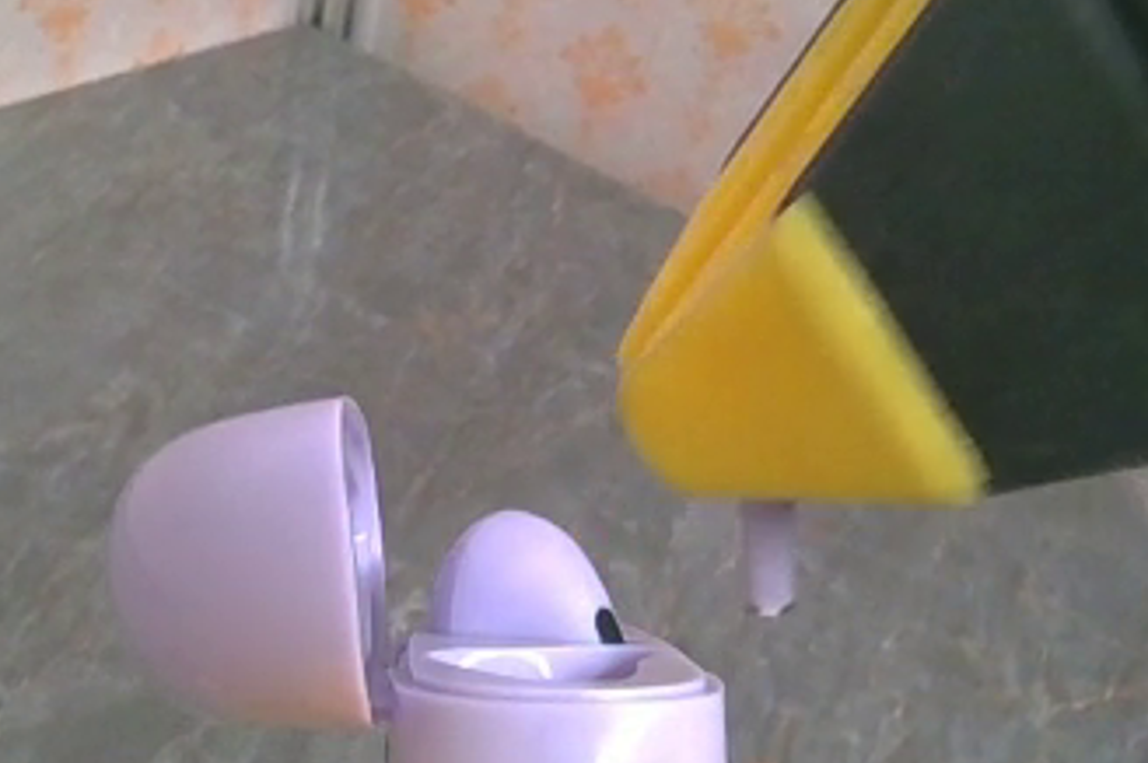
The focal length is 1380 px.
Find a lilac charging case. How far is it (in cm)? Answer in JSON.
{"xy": [558, 754], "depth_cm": 7.3}
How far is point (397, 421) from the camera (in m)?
0.567
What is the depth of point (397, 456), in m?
0.550
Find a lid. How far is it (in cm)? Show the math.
Location: (246, 537)
Edge pixels: (241, 417), (252, 718)
Span in pixels = sqrt((252 - 241)**2 + (718 - 417)**2) = 301 px
True span ~ 1.8 cm
Distance = focal length * true span / span in pixels = 1380 * 1.8 / 301 = 8.3 cm
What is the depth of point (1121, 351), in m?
0.131
